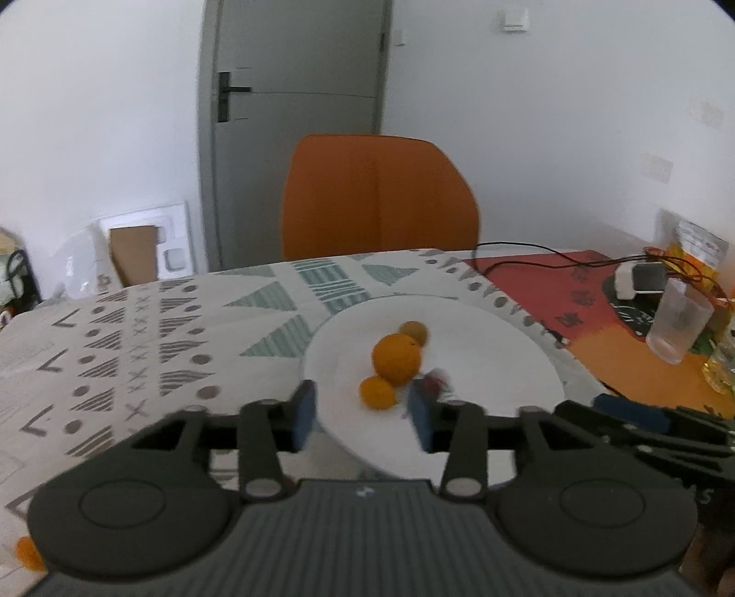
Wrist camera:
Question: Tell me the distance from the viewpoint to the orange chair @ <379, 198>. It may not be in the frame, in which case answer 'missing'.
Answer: Close to 74.3 centimetres.

